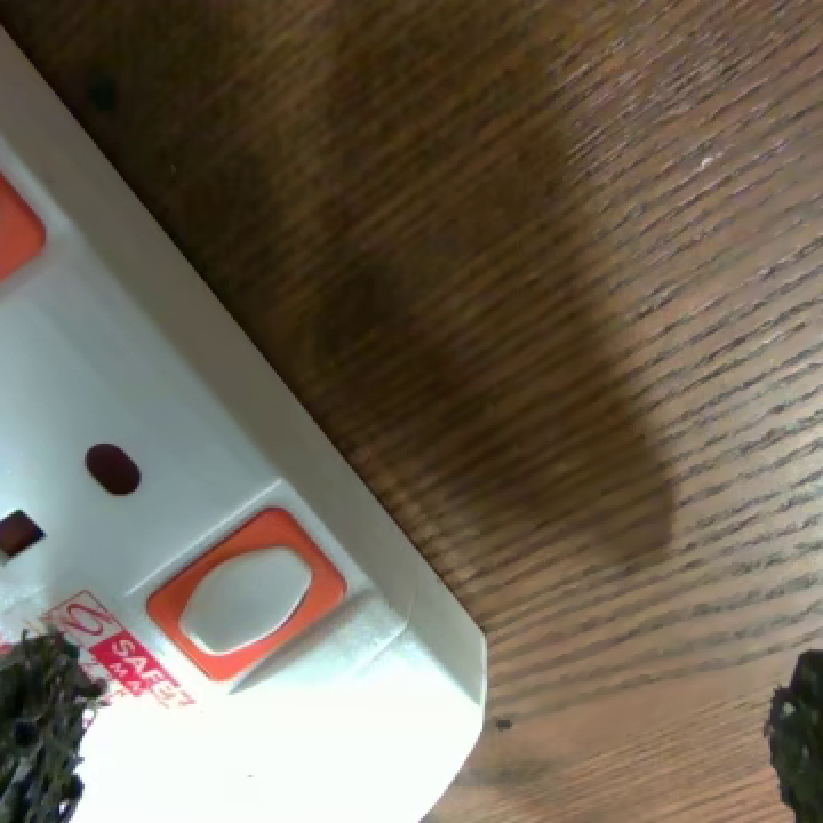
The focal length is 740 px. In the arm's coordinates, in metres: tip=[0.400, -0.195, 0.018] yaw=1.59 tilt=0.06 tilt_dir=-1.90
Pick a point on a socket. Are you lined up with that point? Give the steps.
Socket: pixel (58, 435)
Where the gripper would land: (439, 640)
Error right in the image ≈ -0.043 m
Error up in the image ≈ 0.033 m
Image right, in the arm's axes = (cos(yaw), sin(yaw)) = (cos(1.59), sin(1.59)) = (-0.019, 1.000)
Image up, in the arm's axes = (-sin(yaw), cos(yaw)) = (-1.000, -0.019)
Move = error right · image right + error up · image up = -0.043 · (-0.019, 1.000) + 0.033 · (-1.000, -0.019) = (-0.032, -0.044) m
Target = tip + move = (0.400, -0.195) + (-0.032, -0.044) = (0.368, -0.239) m
Length of the move = √((-0.032)² + (-0.044)²) = 0.054 m
Lined up (within 0.02 m)? 0.054 ≥ 0.02, so no
